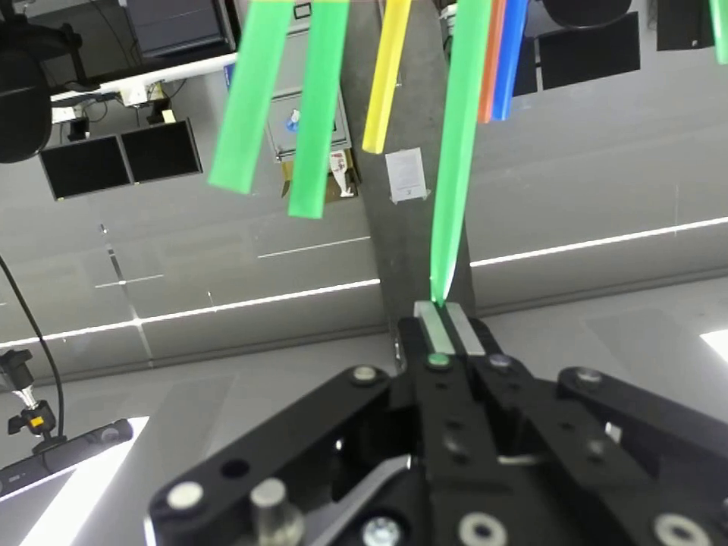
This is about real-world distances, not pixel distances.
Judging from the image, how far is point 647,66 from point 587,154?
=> 2.0 feet
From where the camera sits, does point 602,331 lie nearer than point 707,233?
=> yes
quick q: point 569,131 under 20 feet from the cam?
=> yes
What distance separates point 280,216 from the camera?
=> 12.1 feet
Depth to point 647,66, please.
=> 10.9 feet
